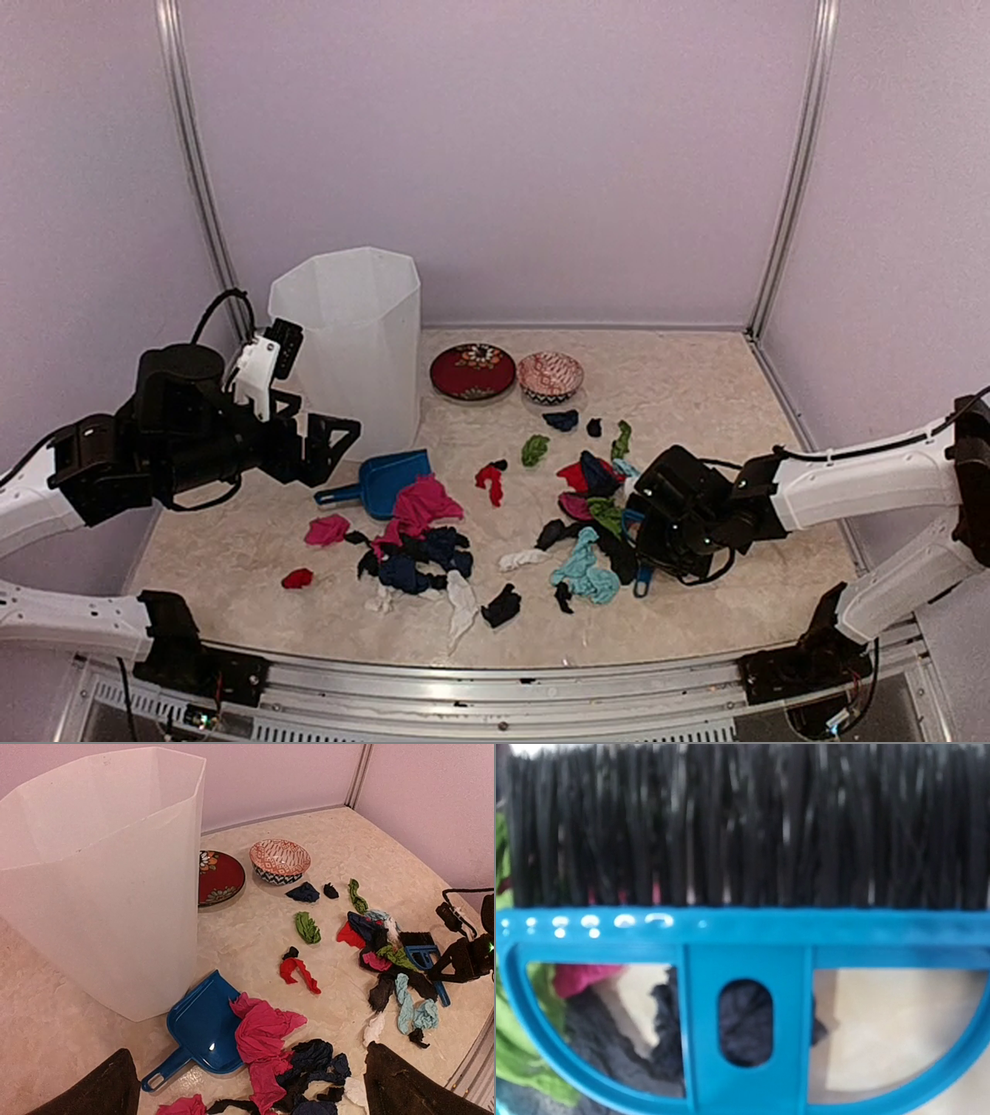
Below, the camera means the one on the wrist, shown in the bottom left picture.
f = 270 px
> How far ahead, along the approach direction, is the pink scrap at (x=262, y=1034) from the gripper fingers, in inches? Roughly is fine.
Estimated 7 in.
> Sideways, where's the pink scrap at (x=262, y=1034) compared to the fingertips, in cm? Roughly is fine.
2 cm to the right to line up with the pink scrap at (x=262, y=1034).
